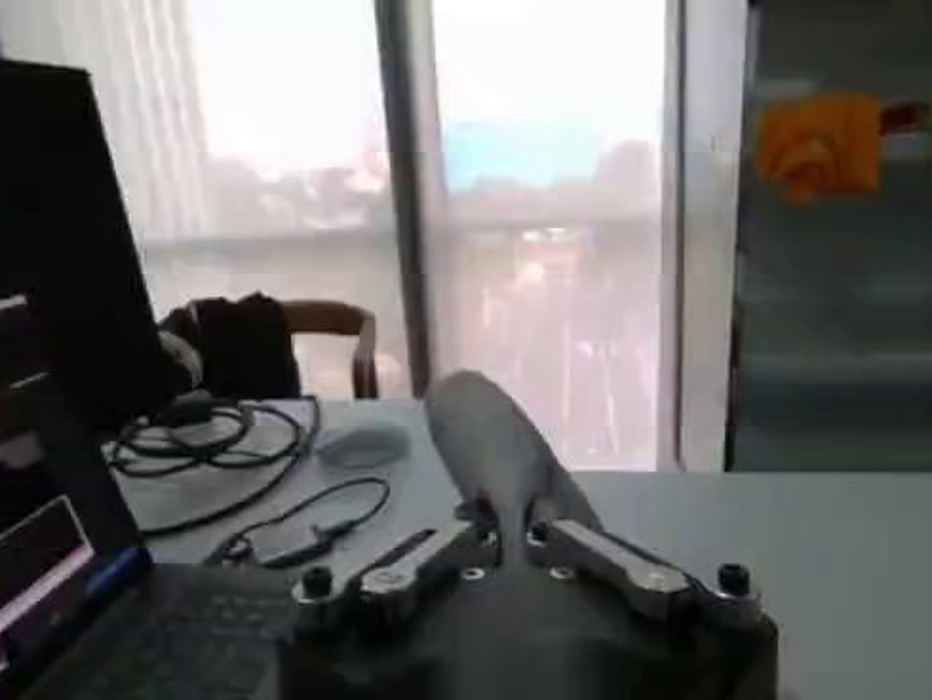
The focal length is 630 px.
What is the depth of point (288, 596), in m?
0.454
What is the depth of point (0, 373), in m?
0.402
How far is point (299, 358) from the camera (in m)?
1.962
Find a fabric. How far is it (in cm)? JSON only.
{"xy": [818, 139], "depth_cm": 97.9}
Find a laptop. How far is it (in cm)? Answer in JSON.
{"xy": [19, 603], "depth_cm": 38.8}
